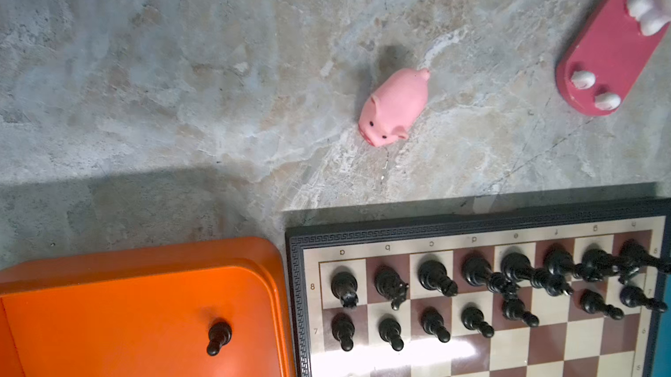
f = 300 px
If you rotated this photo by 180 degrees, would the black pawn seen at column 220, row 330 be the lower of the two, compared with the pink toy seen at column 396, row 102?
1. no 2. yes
1
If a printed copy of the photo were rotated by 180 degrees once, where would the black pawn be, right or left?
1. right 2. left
1
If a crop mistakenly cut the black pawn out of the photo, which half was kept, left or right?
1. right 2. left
1
